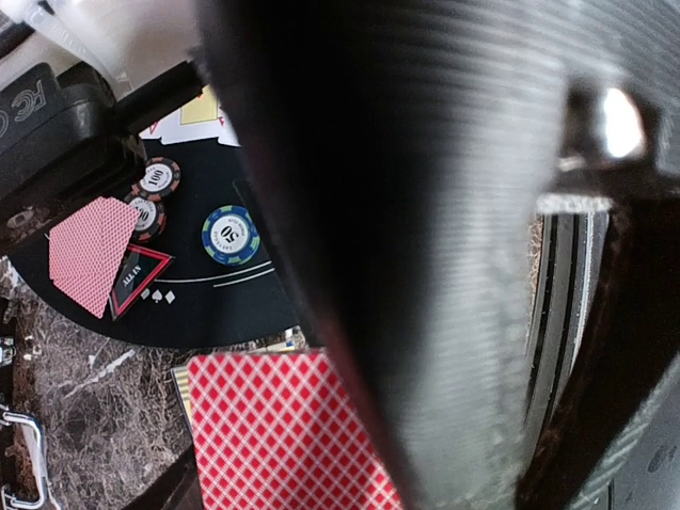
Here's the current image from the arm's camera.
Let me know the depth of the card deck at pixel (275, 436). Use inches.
2.8 in
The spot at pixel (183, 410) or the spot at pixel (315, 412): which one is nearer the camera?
the spot at pixel (315, 412)
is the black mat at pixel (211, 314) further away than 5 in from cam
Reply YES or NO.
YES
